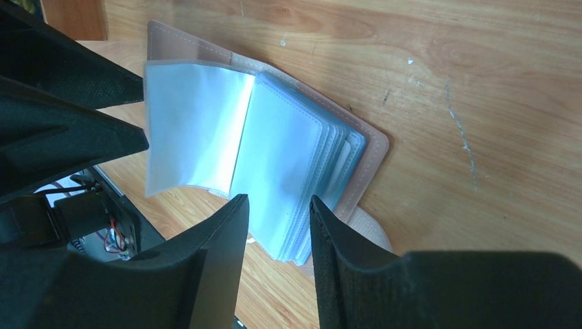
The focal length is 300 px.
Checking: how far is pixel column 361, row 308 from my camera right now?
Its depth is about 5.2 centimetres.
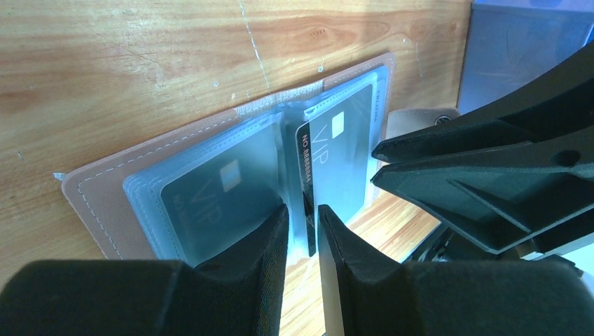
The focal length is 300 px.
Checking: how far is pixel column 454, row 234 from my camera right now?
Its depth is about 43.6 centimetres.
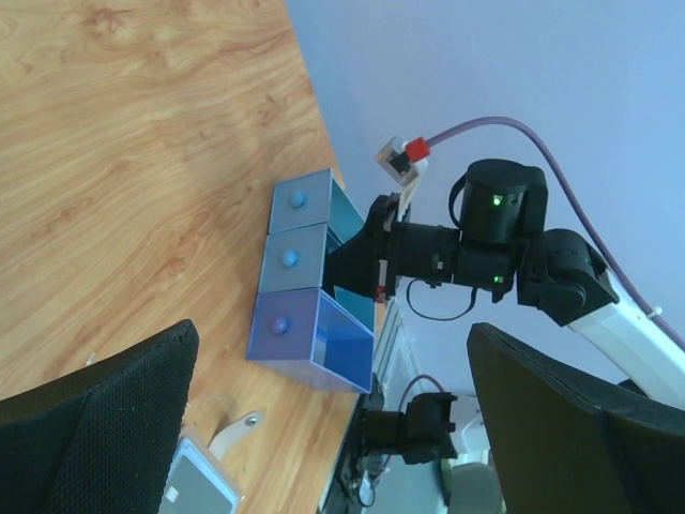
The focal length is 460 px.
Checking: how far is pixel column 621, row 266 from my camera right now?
Its depth is about 76.3 centimetres.
